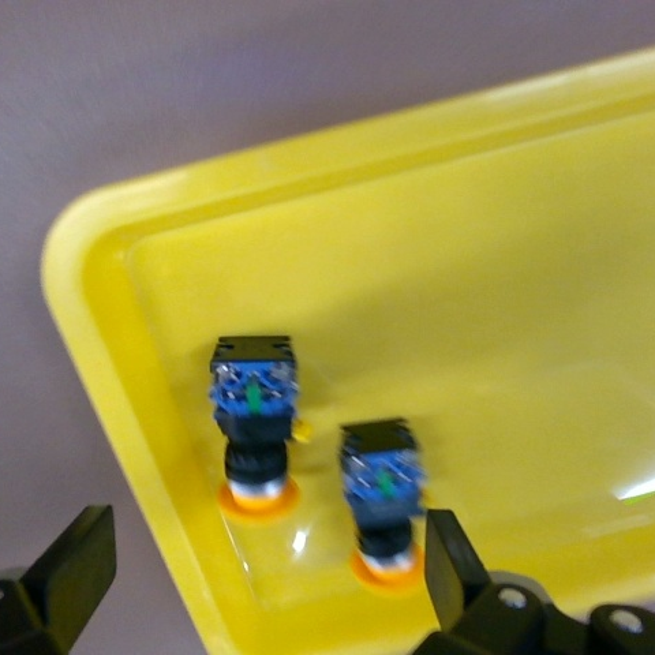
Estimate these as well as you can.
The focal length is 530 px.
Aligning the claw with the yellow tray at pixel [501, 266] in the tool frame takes 0.095 metres right and 0.079 metres up.
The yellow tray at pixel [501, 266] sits 0.146 metres from the gripper's fingertips.
